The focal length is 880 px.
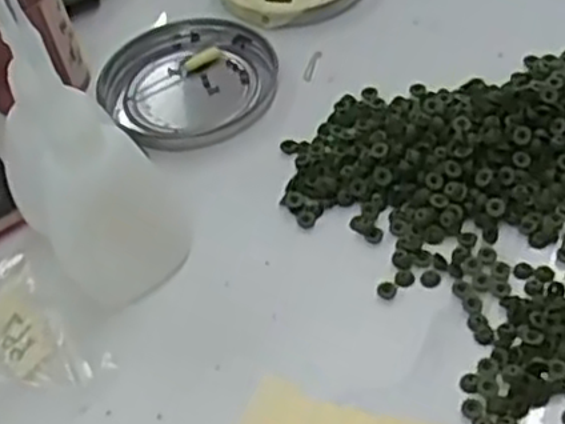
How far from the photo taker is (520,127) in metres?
0.338

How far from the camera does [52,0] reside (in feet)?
1.257

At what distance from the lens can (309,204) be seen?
34.4 cm

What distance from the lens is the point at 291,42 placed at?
417mm

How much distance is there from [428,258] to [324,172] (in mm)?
58

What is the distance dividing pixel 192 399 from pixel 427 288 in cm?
9.1

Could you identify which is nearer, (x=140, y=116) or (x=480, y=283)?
(x=480, y=283)

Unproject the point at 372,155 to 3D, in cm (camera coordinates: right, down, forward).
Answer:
(3.6, -2.3, 34.9)

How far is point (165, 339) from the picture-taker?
0.314 metres

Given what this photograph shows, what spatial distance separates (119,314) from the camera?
1.063ft

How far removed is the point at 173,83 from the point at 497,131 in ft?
0.500

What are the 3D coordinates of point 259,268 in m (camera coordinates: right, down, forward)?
(-0.009, 0.021, 0.331)

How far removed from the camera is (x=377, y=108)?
375 millimetres

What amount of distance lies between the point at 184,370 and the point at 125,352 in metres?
0.023

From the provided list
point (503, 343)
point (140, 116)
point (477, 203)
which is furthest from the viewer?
point (140, 116)

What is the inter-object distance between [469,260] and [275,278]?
0.072 meters

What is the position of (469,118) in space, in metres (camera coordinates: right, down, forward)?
(0.074, -0.037, 0.342)

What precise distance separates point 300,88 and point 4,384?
0.583ft

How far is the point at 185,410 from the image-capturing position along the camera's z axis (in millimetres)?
296

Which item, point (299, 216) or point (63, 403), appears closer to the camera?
point (63, 403)

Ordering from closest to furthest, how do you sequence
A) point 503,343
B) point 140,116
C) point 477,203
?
point 503,343 → point 477,203 → point 140,116

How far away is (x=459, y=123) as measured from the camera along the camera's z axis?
1.118ft
